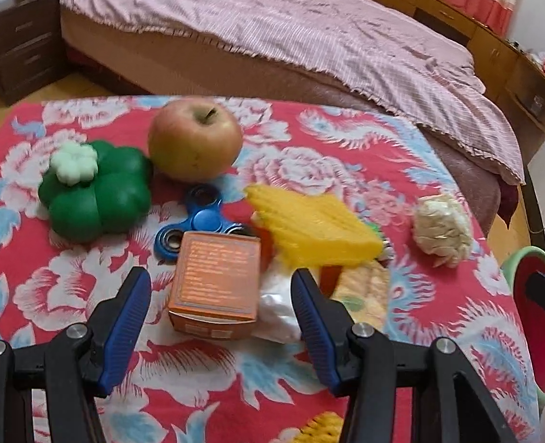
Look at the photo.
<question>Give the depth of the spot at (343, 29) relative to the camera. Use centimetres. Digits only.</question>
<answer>86.5</answer>
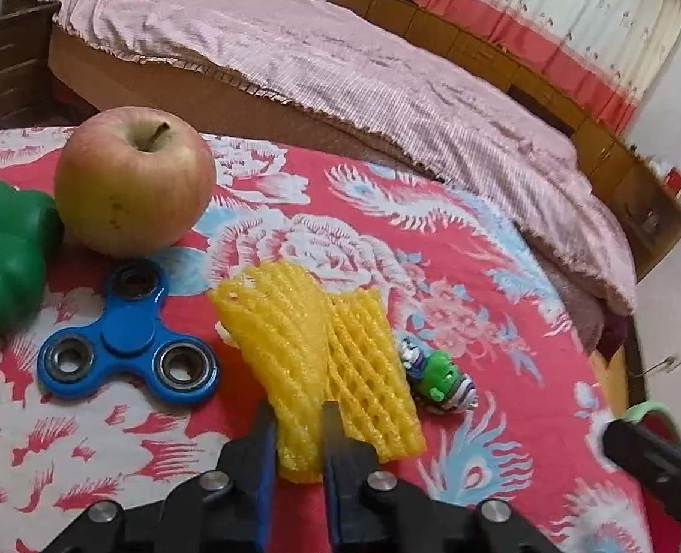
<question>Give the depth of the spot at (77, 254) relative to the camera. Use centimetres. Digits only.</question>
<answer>14.4</answer>
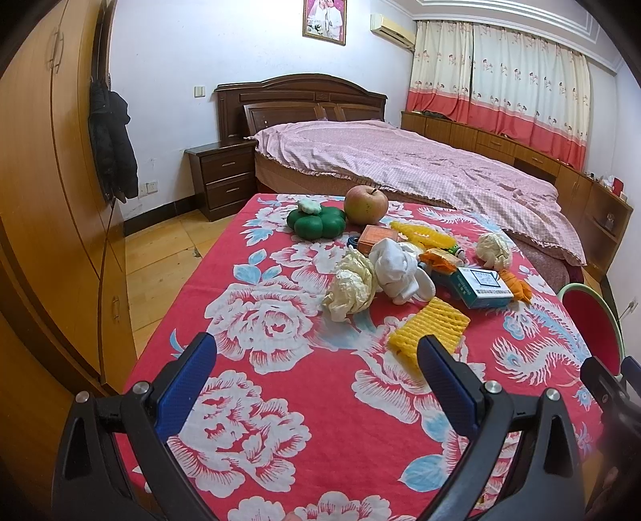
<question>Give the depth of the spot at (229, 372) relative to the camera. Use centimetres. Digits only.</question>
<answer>19.7</answer>
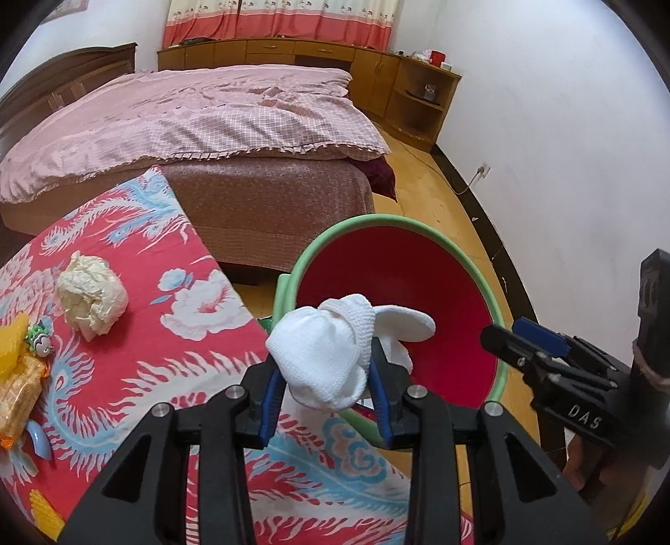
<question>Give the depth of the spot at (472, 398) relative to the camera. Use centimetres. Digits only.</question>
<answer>22.0</answer>
